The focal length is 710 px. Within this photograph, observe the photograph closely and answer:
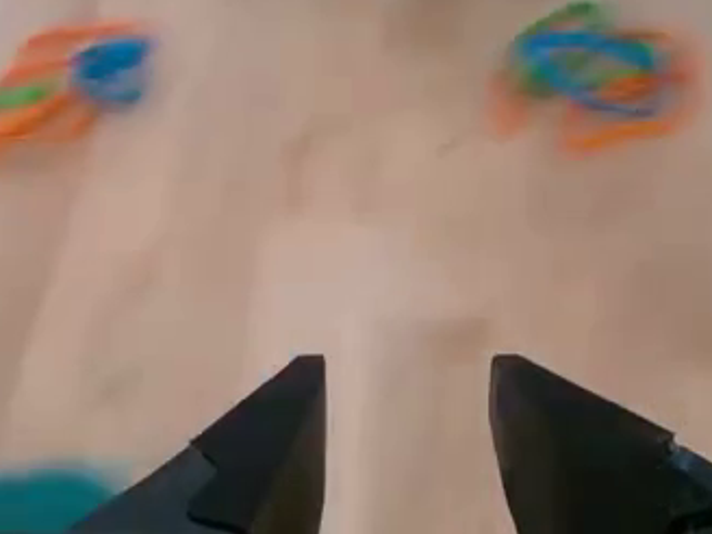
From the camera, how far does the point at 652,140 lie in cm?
32.5

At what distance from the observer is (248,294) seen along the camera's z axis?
295mm

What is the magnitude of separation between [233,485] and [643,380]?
23.0 cm

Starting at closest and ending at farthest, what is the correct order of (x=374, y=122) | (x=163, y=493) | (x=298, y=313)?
(x=163, y=493) → (x=298, y=313) → (x=374, y=122)

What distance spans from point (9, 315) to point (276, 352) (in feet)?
0.391

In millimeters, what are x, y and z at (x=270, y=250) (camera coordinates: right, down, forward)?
(-37, -7, 306)

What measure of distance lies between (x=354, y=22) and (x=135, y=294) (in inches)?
7.69

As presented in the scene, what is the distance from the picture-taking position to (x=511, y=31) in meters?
0.375

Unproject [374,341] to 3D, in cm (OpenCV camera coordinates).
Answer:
(0.7, 3.0, 27.8)

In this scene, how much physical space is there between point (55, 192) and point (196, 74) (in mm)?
97

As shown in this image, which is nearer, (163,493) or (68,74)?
(163,493)

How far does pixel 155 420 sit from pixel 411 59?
222mm

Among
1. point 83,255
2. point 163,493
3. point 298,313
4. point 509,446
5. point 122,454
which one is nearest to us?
point 163,493

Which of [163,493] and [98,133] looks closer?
[163,493]

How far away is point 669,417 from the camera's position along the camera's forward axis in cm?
25.2

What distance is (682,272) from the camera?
28.5 centimetres

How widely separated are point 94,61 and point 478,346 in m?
0.256

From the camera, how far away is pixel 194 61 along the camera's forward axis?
38.0 centimetres

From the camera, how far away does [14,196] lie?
33.6cm

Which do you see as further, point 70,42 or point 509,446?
point 70,42

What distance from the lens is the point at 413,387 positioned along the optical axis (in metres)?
0.266

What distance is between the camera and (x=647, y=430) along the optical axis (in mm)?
79

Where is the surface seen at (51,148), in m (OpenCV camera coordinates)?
(-0.154, -0.060, 0.352)
